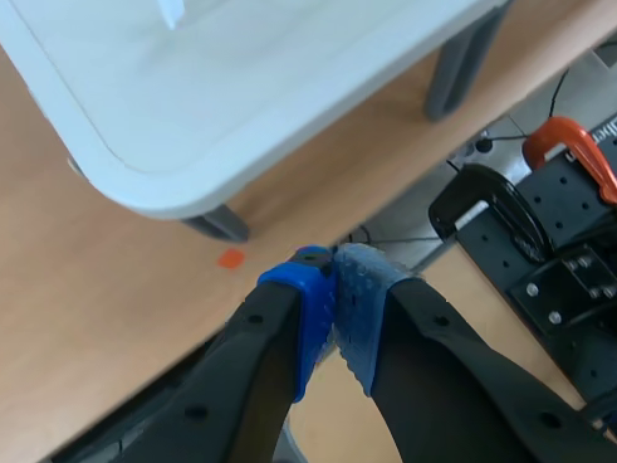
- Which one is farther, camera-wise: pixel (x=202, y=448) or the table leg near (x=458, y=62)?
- The table leg near (x=458, y=62), it's more distant.
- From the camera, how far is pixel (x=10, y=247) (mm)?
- I'd estimate 530 mm.
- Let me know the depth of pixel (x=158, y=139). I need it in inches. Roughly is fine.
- The depth is 11 in.
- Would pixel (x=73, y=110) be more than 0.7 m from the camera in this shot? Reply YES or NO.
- NO
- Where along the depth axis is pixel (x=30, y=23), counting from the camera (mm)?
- Approximately 304 mm.
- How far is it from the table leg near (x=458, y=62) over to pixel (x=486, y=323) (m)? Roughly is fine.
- I'd say 0.24 m.
